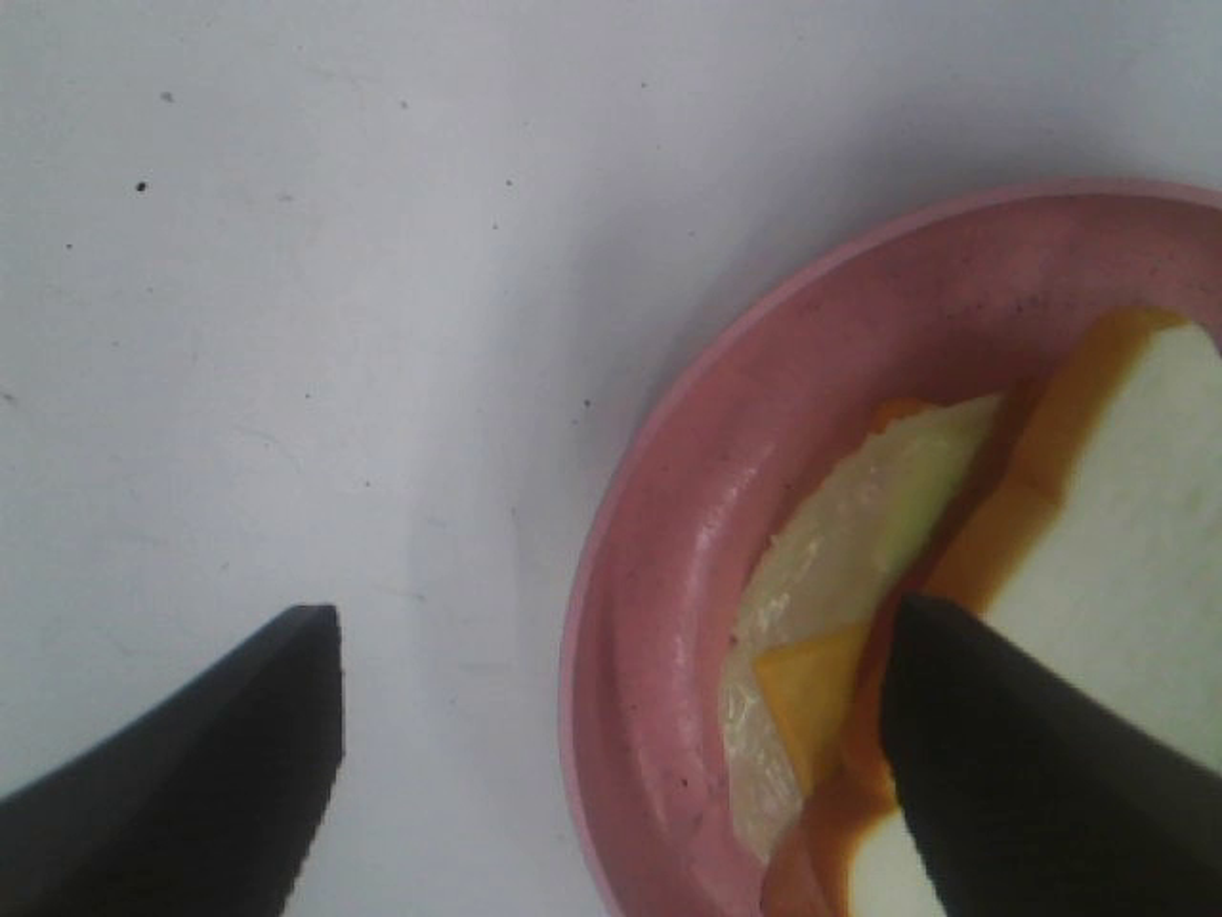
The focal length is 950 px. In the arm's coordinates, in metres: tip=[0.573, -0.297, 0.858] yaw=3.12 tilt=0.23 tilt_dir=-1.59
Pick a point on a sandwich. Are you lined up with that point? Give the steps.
Sandwich: pixel (1127, 478)
Spot straight below the gripper: (603, 521)
Offset right in the picture ≈ 0.090 m
Offset up in the picture ≈ 0.016 m
Picture right, in the arm's axes = (cos(yaw), sin(yaw)) = (cos(3.12), sin(3.12)) = (-1.000, 0.022)
Picture up, in the arm's axes = (-sin(yaw), cos(yaw)) = (-0.022, -1.000)
Move = offset right × picture right + offset up × picture up = 0.090 × (-1.000, 0.022) + 0.016 × (-0.022, -1.000) = (-0.090, -0.014) m
Goal = tip + move = (0.573, -0.297) + (-0.090, -0.014) = (0.483, -0.311) m
Length of the move = √((-0.090)² + (-0.014)²) = 0.091 m
Lined up (within 0.02 m)? 0.091 ≥ 0.02, so no
